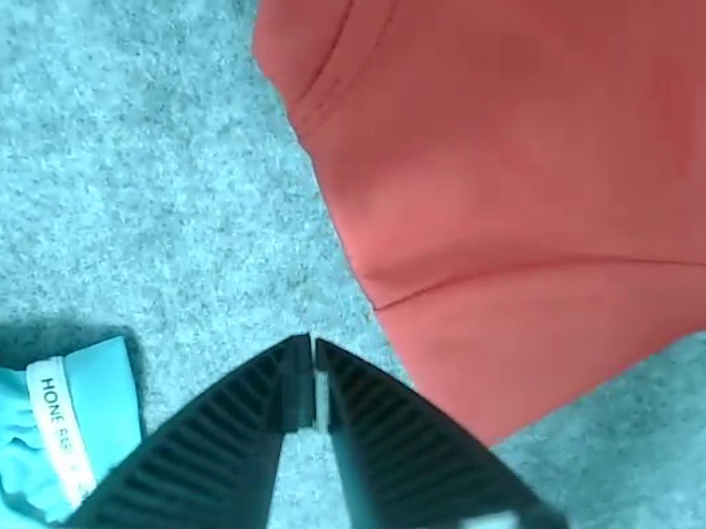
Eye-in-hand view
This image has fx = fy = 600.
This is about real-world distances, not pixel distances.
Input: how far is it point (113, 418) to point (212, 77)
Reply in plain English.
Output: My estimate is 10.9 centimeters.
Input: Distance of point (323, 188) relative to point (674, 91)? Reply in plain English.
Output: My estimate is 9.8 centimeters.
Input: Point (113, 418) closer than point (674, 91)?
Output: No
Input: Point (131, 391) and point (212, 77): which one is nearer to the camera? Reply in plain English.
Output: Point (212, 77) is in front.
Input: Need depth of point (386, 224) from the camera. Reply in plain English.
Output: I'd estimate 17.5 centimeters.
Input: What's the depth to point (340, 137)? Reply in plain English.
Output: It's roughly 16.3 centimeters from the lens.
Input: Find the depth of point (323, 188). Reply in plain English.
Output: Close to 17.0 centimeters.
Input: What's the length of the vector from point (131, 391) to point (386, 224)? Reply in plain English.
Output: Roughly 9.5 centimeters in a straight line.
